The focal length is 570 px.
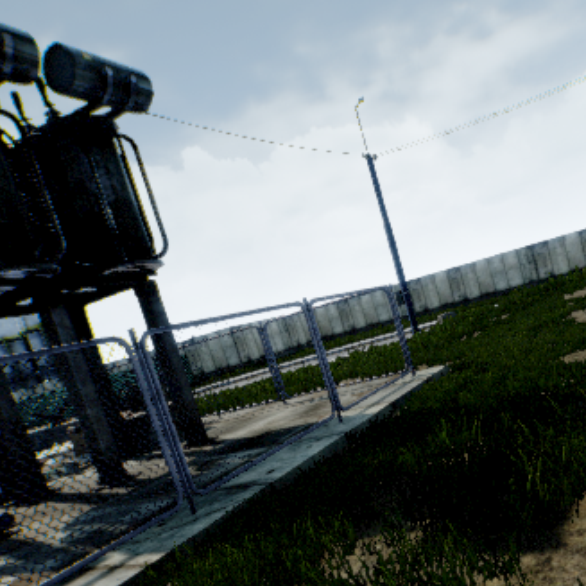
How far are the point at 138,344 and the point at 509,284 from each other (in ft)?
141

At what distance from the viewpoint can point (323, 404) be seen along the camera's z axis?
1283 cm

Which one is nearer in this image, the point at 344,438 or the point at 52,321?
the point at 344,438

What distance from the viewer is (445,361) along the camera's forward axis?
14.0m

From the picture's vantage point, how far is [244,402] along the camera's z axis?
18539 millimetres

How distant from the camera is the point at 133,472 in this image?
36.7ft

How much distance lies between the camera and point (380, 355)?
16632mm

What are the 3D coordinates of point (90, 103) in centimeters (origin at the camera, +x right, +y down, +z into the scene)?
(-354, -331, 1228)

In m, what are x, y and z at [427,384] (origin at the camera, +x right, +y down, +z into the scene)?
(2.69, 1.84, 11.04)

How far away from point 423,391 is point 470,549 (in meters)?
7.11

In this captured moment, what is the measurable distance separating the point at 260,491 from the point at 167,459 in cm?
113

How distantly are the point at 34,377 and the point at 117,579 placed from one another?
231 ft

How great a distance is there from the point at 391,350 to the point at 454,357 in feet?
8.35

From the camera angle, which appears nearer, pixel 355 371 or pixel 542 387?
pixel 542 387

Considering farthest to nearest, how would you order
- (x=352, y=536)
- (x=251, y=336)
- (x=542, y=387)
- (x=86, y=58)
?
1. (x=251, y=336)
2. (x=86, y=58)
3. (x=542, y=387)
4. (x=352, y=536)

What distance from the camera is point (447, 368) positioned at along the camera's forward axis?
43.3ft

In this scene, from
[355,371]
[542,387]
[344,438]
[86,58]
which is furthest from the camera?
[355,371]

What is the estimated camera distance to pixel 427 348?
52.1 ft

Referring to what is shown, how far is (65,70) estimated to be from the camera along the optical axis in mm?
11785

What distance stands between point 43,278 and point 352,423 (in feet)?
18.6

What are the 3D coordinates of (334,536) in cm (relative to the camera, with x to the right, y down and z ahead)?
(35, 212, 472)

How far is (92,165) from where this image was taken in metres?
12.0

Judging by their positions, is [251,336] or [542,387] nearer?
[542,387]
